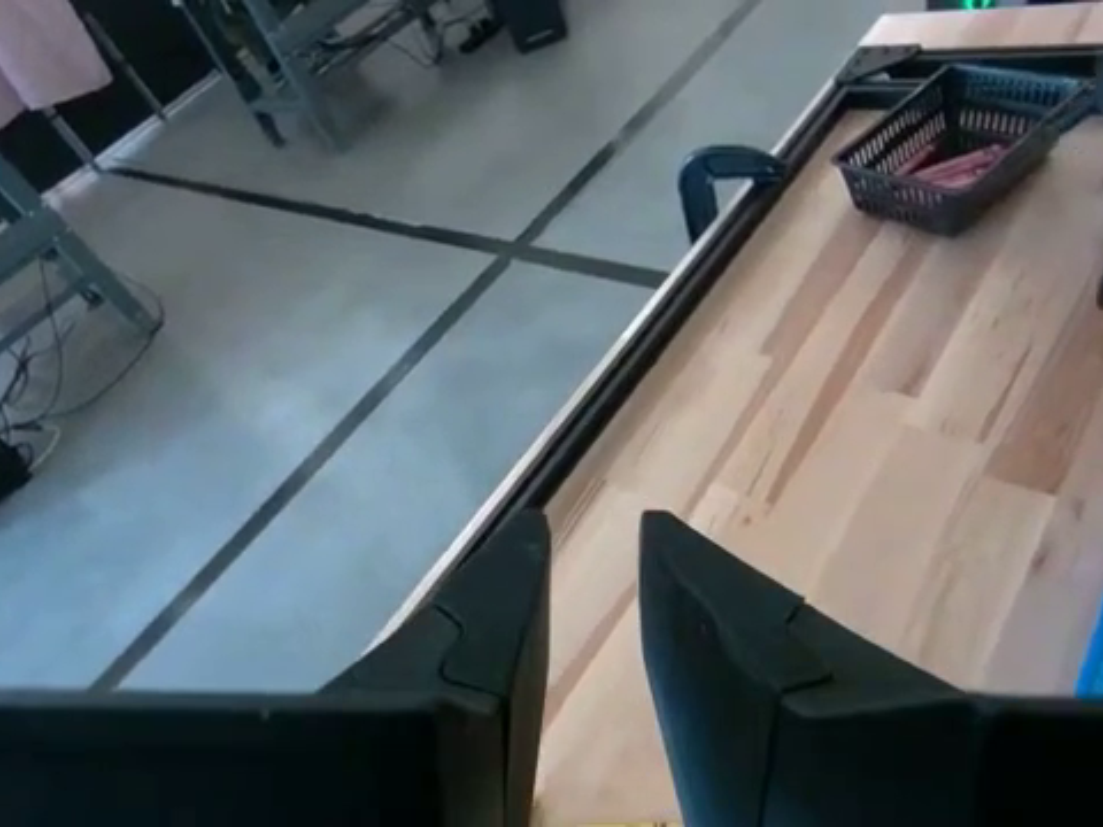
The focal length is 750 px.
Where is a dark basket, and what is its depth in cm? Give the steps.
Pixel: (977, 106)
Endpoints: (874, 213), (1041, 77)
Size in pixels = √((1041 − 874)² + (213 − 77)²) = 215 px
Physical size ≈ 16.0 cm
Depth = focal length × physical size / size in pixels = 750 × 16.0 / 215 = 55.8 cm
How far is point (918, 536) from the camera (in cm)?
42.1
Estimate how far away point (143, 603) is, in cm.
191.4
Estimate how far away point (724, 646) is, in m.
0.069
